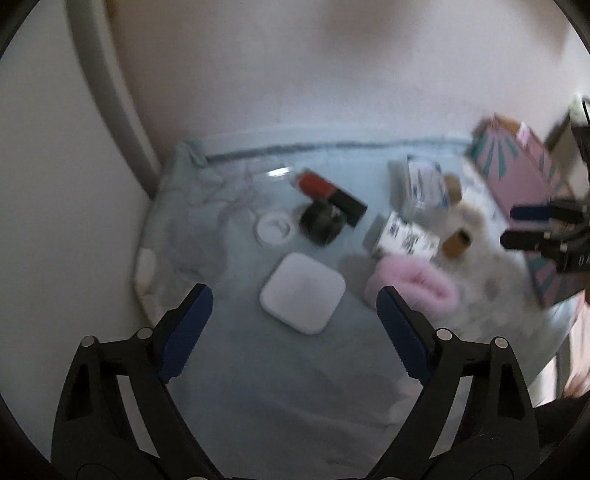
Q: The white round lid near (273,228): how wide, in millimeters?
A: approx. 45 millimeters
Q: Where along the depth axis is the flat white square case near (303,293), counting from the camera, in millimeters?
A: approx. 215 millimeters
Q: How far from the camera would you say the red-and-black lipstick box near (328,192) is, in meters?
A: approx. 0.258 meters
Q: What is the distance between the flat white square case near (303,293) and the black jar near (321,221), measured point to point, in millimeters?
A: approx. 73 millimeters
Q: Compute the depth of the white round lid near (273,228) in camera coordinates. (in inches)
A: approx. 10.0 inches
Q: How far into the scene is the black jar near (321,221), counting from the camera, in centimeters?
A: approx. 22.8 centimeters
